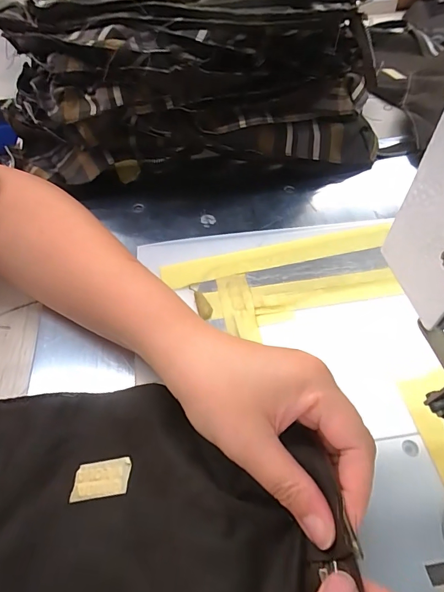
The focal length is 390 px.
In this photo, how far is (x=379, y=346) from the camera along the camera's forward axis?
0.933ft

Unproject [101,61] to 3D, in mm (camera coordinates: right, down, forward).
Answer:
(-100, -196, 298)

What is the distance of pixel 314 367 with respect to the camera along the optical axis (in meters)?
0.20

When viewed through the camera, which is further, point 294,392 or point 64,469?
point 64,469

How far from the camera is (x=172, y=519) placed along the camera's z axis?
20.3cm

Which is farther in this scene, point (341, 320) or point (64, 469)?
point (341, 320)

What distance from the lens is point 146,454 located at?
0.23m

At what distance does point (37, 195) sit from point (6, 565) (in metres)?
0.23

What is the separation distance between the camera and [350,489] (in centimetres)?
18.9

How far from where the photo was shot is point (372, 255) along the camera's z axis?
31.6cm

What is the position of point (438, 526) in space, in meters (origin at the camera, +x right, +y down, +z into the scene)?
(0.114, 0.119, 0.224)

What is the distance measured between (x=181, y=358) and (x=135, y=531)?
8.9cm

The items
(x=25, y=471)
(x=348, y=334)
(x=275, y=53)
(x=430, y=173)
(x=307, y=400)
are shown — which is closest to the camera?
(x=430, y=173)

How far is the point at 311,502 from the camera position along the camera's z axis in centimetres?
19.0

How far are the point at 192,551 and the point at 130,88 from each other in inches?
13.03

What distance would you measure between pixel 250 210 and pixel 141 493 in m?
0.24

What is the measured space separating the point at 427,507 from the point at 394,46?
0.61m

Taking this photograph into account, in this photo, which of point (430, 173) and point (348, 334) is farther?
point (348, 334)

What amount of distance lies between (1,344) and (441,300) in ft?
0.97

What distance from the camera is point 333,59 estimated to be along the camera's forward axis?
1.165 ft

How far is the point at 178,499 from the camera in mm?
205

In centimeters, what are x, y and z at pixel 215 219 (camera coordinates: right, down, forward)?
(-0.6, -7.3, 35.4)

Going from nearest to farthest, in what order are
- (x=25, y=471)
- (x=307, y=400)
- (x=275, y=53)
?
(x=307, y=400) < (x=25, y=471) < (x=275, y=53)
